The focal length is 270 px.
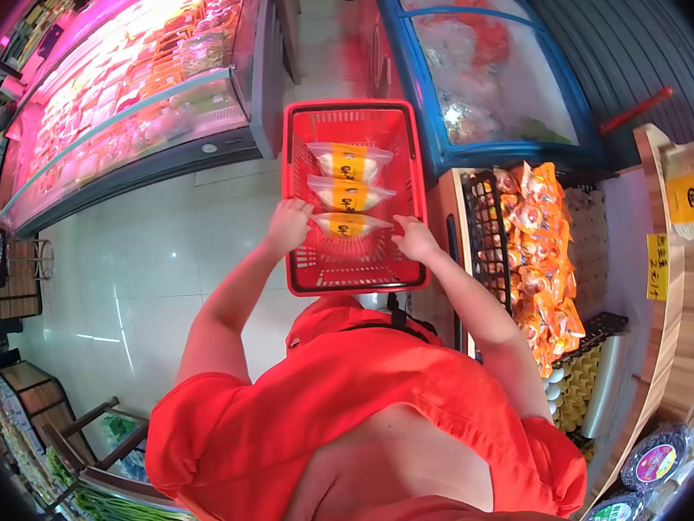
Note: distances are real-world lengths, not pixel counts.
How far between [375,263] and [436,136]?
0.408 m

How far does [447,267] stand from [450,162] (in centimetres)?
31.4

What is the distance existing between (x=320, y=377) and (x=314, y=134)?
0.649m

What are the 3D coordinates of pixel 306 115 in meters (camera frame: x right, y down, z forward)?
(-0.103, -0.365, 0.599)

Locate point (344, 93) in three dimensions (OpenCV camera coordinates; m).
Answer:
(-0.014, -0.869, 1.197)

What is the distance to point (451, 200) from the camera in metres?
0.503

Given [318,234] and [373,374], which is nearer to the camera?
[373,374]

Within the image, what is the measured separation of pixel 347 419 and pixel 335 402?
0.017m

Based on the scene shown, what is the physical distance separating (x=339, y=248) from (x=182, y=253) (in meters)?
0.900

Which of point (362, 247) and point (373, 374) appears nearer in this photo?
point (373, 374)

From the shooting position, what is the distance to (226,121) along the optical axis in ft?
2.012

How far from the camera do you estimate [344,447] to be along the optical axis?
162 millimetres

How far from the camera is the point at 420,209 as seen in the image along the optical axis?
0.582 metres

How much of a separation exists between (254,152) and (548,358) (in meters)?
0.910

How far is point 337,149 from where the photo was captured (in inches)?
23.24

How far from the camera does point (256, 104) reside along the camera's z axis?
1.953 ft

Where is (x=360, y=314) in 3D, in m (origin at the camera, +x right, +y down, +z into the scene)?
(0.022, 0.087, 0.422)

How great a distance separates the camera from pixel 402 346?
0.254 metres

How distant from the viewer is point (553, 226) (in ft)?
1.137

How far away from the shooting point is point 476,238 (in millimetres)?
485
